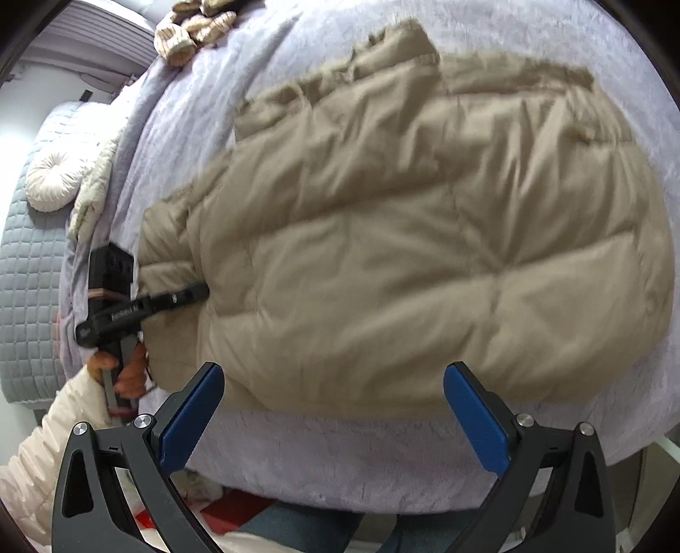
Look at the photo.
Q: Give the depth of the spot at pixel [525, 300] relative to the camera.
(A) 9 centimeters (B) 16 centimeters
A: A
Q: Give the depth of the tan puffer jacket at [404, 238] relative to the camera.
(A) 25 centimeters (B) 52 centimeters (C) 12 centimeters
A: C
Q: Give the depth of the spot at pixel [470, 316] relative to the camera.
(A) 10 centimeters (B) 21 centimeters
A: A
